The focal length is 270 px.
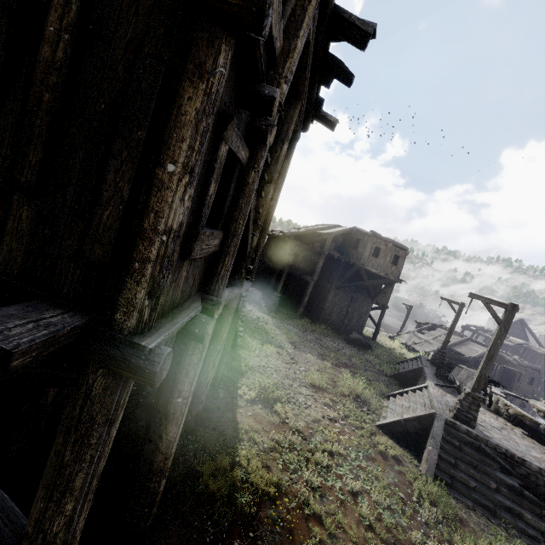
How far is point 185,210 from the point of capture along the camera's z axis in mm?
2340

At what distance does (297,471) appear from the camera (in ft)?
22.8

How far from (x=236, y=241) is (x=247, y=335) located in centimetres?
1170

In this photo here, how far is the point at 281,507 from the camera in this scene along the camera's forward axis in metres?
5.85

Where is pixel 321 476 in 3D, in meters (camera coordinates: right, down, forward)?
(1.27, 5.31, 7.09)

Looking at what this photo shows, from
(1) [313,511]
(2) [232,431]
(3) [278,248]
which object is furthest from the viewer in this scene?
(3) [278,248]

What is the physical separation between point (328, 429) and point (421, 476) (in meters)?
3.08

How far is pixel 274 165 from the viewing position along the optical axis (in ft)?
21.2

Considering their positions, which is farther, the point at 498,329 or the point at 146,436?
the point at 498,329

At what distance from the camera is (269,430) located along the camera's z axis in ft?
26.7

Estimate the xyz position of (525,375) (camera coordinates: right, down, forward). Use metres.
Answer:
(25.06, 10.15, 26.95)

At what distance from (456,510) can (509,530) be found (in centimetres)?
181

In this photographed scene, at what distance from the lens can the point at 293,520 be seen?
565 cm

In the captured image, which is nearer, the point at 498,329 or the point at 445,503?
the point at 445,503

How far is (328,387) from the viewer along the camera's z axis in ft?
41.6

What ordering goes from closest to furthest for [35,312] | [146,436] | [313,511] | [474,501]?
[35,312]
[146,436]
[313,511]
[474,501]

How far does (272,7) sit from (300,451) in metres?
8.94

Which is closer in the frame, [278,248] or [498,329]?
[498,329]

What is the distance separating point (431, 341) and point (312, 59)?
108 ft

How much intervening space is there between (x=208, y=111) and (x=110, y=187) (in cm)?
99

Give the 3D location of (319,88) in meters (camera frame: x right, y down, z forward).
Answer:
(1.20, -4.70, 6.95)

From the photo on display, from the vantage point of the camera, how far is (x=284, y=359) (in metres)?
14.1

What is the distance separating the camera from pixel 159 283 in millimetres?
2297
